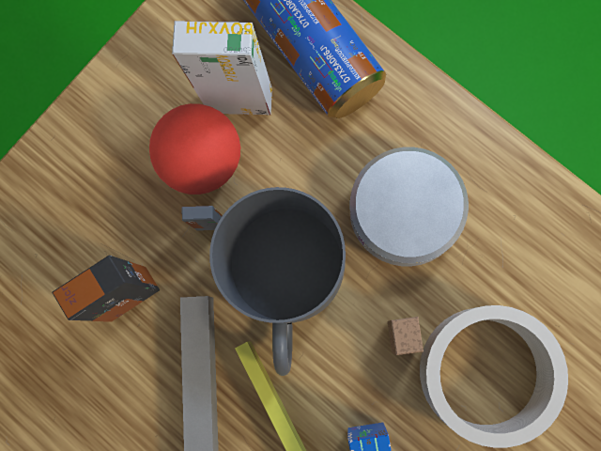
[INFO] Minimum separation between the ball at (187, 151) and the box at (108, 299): 61 mm
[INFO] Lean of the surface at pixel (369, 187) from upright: 90 deg
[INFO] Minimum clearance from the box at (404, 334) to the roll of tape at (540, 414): 4 mm
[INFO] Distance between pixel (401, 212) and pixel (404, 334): 88 mm
